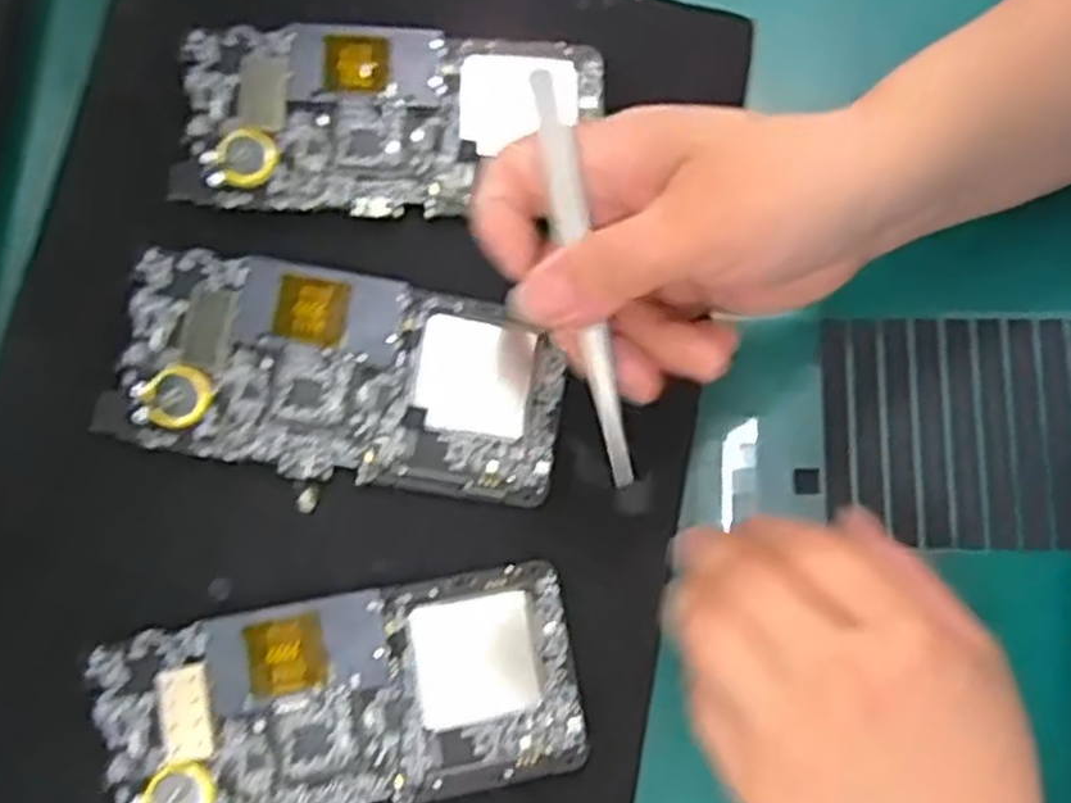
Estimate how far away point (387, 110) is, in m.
0.33
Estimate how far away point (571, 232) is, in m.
0.27
